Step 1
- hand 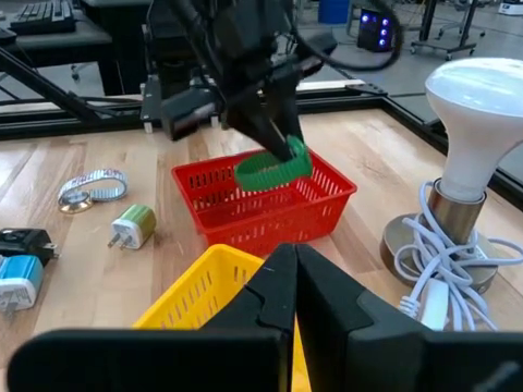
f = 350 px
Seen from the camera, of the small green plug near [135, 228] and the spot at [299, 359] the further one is the small green plug near [135, 228].
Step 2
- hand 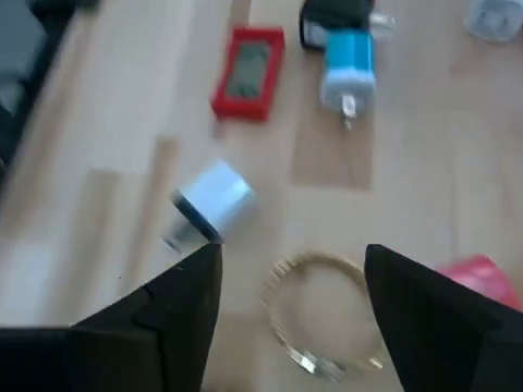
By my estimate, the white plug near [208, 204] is 178 mm from the camera.
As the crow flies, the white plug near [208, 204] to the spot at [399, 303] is 113 mm.
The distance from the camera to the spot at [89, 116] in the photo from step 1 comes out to 559 mm.
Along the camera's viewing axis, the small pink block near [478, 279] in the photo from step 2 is 146 mm out.
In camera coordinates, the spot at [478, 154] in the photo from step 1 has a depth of 252 mm.
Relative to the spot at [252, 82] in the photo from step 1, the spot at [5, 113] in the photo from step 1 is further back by 269 mm.
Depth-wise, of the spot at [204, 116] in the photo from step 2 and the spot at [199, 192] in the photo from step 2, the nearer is the spot at [199, 192] in the photo from step 2.
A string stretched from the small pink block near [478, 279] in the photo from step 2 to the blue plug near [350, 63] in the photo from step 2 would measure 124 mm.
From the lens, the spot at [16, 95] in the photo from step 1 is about 671 mm away.
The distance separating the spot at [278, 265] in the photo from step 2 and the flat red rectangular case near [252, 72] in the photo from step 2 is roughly 120 mm.
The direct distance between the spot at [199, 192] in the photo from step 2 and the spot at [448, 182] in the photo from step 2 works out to 133 mm.
